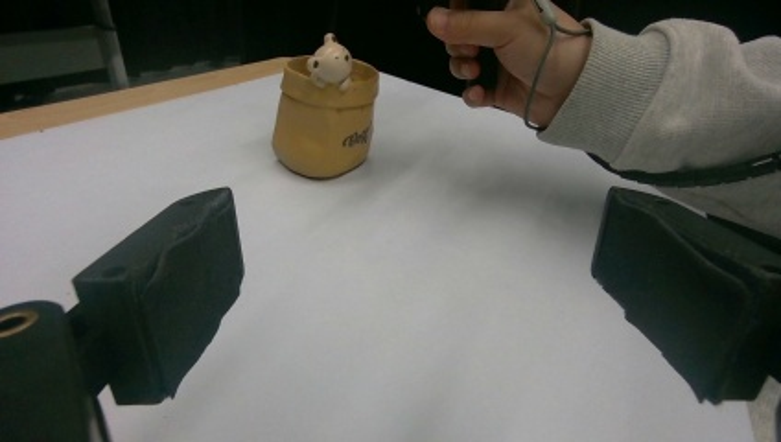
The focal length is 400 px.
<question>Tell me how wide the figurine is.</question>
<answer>Roughly 0.028 metres.</answer>
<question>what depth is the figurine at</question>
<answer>Roughly 0.266 metres from the viewpoint.</answer>
